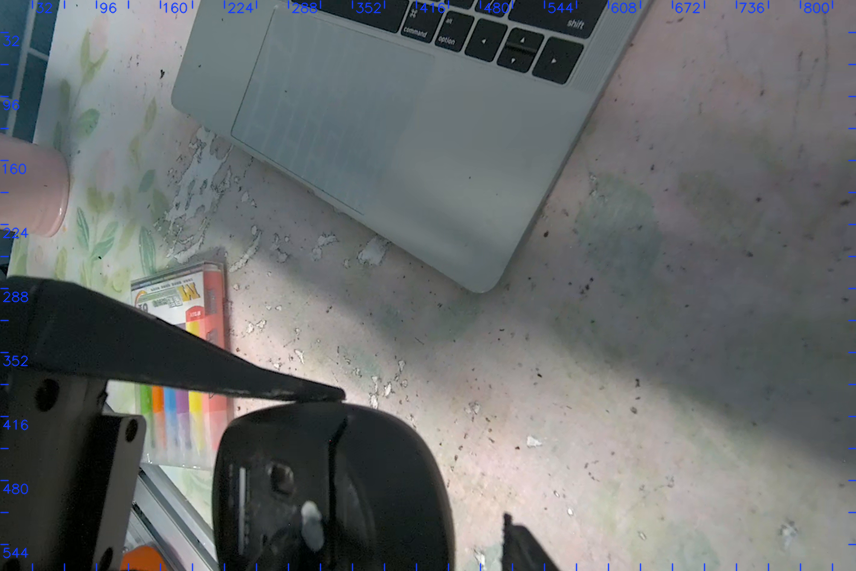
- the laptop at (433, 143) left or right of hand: Right.
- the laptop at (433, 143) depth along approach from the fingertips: 17 cm.
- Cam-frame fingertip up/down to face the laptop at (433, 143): Up.
